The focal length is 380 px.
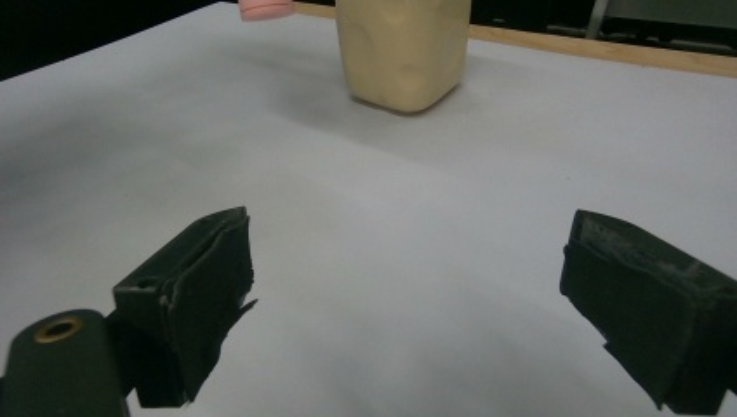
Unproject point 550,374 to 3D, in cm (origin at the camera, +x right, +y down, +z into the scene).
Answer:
(7.4, 6.7, 15.1)

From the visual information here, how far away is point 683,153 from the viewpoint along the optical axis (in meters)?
0.24

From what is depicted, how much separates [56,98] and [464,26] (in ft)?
1.36

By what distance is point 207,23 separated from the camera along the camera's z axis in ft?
1.71

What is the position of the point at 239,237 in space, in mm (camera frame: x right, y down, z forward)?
(-29, 6, 85)

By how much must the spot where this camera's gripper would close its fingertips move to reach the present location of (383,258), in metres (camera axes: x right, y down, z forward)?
(0.000, 0.018, 0.089)

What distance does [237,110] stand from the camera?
33.4 cm

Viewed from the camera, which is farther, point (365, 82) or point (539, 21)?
point (539, 21)

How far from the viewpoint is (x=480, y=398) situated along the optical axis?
14.7 cm

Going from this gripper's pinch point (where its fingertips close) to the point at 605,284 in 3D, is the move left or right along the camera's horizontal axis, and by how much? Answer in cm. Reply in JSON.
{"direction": "right", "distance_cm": 4.1}

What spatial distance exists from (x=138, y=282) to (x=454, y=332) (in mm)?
137

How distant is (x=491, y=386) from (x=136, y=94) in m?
0.41

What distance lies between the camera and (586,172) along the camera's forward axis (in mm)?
234

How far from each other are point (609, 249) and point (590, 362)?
0.335 ft

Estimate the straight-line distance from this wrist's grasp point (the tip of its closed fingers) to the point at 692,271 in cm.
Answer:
6.7

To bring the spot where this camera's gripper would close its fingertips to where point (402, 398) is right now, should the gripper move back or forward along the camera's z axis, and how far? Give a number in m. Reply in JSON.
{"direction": "forward", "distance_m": 0.037}

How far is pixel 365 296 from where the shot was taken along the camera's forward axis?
0.18 m

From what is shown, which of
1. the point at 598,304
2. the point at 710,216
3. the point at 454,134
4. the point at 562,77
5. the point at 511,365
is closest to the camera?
the point at 598,304

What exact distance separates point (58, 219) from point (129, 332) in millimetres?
249

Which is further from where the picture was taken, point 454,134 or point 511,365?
point 454,134

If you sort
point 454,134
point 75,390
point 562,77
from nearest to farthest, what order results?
point 75,390
point 454,134
point 562,77

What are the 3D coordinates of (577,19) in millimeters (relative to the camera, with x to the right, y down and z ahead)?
(824, -739, 1461)

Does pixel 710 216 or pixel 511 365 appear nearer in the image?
pixel 511 365

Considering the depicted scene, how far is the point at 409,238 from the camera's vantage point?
209 mm

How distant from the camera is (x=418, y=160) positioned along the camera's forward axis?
25.8 cm

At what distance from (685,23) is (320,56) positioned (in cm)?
147.1

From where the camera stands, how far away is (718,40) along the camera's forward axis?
146.8 centimetres
